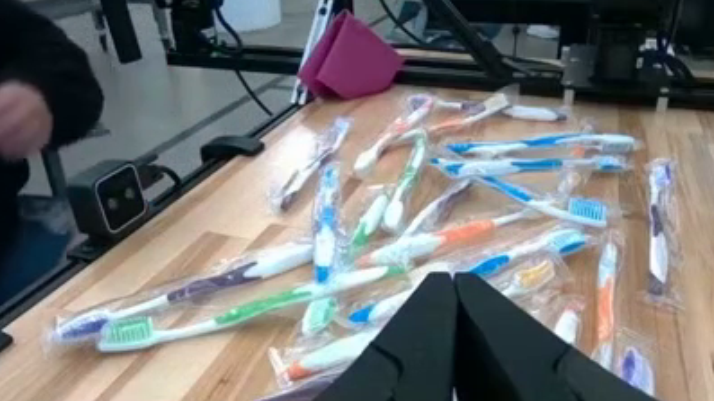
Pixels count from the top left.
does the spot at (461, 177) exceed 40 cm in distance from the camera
Yep.
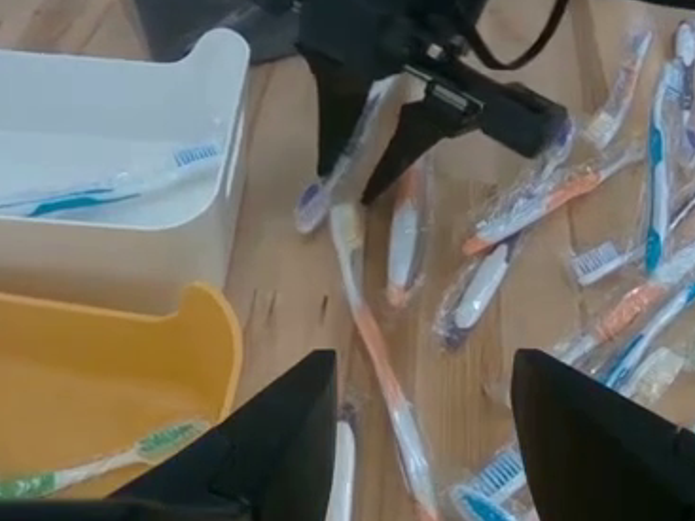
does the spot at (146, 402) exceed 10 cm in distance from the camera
Yep.
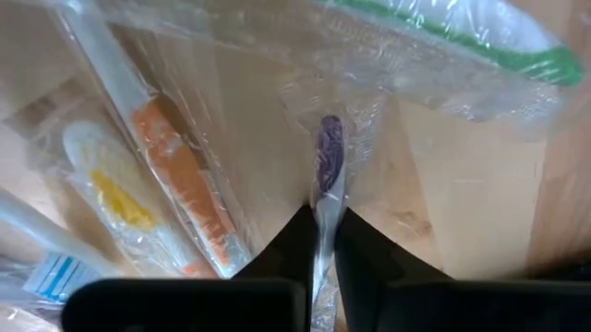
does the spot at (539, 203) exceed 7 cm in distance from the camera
Yep.
